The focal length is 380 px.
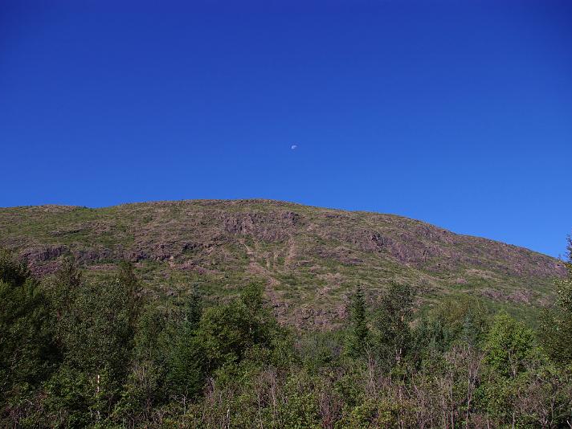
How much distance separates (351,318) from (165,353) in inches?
1152

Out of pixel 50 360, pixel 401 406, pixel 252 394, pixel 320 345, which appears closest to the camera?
pixel 401 406

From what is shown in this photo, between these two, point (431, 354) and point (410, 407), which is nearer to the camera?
point (410, 407)

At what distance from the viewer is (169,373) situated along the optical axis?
40942mm

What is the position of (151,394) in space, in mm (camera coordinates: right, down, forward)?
(-12201, 16286, 33584)

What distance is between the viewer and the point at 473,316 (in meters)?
78.7

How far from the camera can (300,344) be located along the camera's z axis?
73897 millimetres

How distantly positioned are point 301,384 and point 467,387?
14137 millimetres

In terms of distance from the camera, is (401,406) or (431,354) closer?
(401,406)

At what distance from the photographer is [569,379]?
25651 mm

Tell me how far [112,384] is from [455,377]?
108ft

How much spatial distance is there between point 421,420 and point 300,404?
335 inches

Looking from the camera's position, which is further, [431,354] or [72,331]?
[431,354]

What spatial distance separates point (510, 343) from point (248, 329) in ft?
120

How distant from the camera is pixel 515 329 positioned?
5530 centimetres

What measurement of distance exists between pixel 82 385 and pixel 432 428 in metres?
24.4

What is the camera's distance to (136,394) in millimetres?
27940

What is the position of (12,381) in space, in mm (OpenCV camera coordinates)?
(-23143, 14127, 31037)

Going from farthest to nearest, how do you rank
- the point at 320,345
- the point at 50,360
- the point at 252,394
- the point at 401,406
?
the point at 320,345
the point at 50,360
the point at 252,394
the point at 401,406

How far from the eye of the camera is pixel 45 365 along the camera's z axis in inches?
1332

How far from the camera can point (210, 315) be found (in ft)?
156

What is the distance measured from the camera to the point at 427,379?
33.9 metres

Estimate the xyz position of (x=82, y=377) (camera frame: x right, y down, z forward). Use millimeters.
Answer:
(-14255, 11402, 25808)
